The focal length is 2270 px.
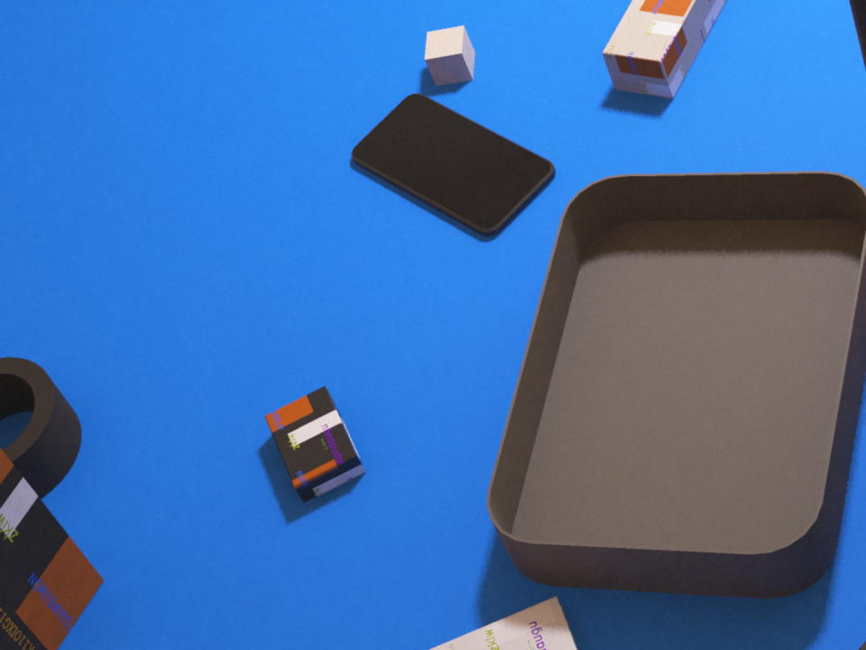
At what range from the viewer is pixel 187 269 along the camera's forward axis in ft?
5.71

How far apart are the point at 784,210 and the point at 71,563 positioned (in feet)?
1.79

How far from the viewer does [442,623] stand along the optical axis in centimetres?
146.8

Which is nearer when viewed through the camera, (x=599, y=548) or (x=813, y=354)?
(x=599, y=548)

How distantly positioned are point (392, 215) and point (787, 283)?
12.59 inches

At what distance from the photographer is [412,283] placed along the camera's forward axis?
1659mm

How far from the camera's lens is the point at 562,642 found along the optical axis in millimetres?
1417

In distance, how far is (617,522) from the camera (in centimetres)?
147.1

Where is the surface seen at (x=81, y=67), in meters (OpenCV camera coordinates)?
(-0.298, -0.219, 1.928)

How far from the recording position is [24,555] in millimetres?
1499

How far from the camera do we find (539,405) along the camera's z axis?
1540 mm

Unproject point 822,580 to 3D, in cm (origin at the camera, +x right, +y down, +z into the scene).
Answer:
(24.0, 15.8, 140.2)

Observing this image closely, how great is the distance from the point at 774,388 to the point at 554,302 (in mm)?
167

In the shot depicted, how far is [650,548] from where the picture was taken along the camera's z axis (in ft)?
4.57

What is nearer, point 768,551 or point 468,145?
point 768,551

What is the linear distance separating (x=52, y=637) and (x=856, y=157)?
2.136 ft

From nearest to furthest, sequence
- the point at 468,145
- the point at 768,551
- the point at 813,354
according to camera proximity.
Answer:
the point at 768,551, the point at 813,354, the point at 468,145
